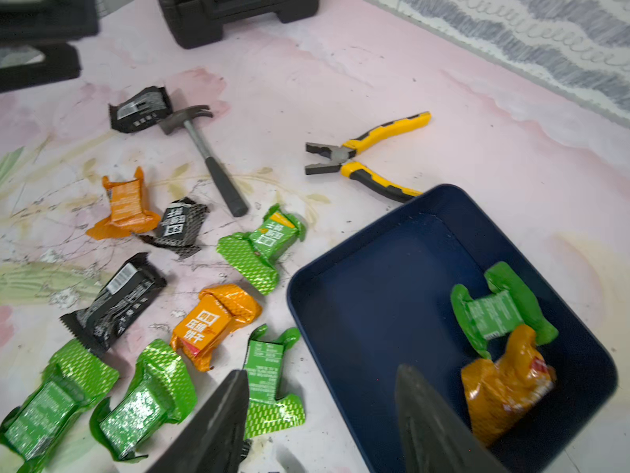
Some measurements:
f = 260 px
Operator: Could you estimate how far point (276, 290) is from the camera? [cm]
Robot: 26.7 cm
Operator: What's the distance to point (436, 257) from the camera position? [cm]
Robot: 27.5 cm
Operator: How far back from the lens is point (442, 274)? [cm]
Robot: 26.8 cm
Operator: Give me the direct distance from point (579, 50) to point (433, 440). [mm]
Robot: 520 mm
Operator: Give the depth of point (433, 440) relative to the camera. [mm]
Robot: 64 mm
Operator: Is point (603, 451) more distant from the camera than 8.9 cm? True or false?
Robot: True
